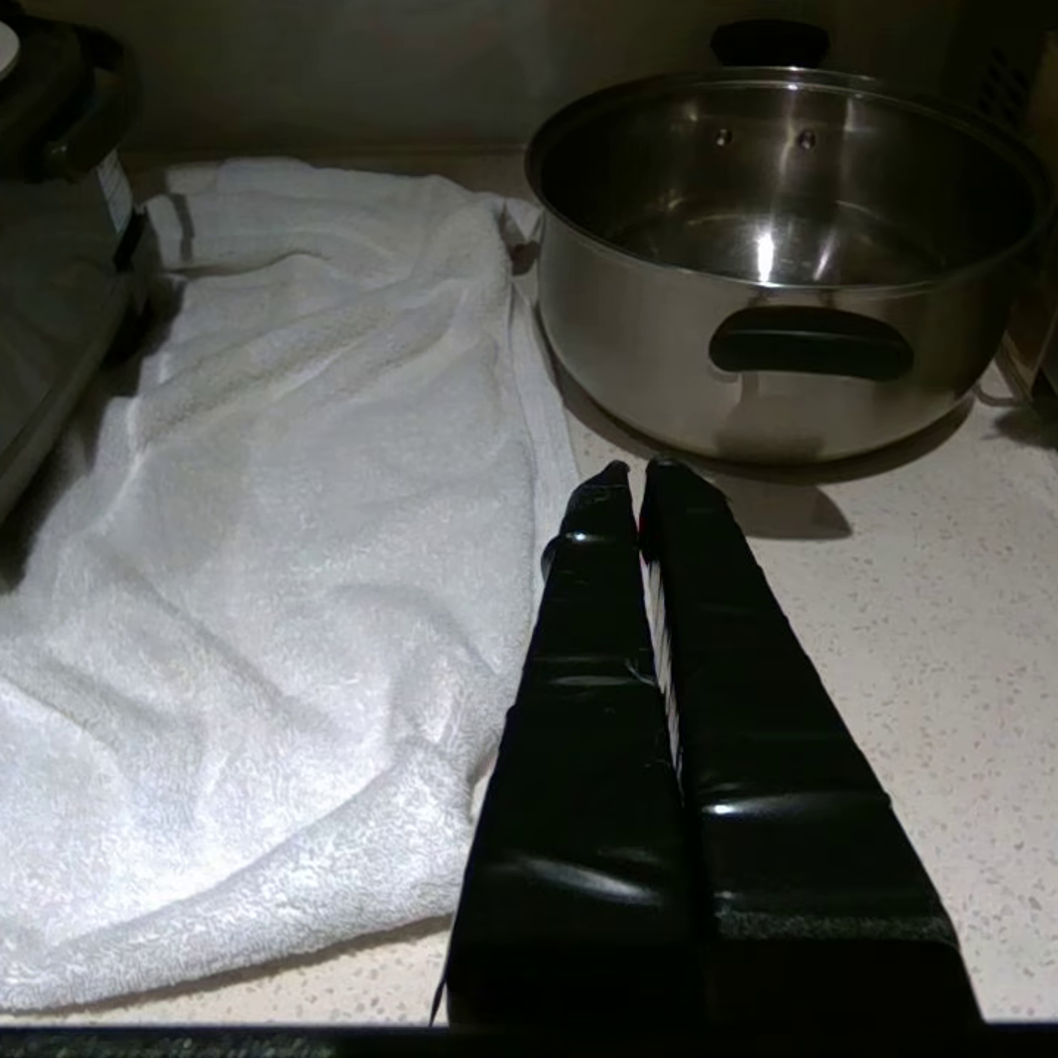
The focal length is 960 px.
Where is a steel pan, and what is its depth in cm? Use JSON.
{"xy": [791, 249], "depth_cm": 54.6}
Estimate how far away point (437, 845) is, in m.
0.281
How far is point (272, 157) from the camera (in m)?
0.618
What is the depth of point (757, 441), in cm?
42.8
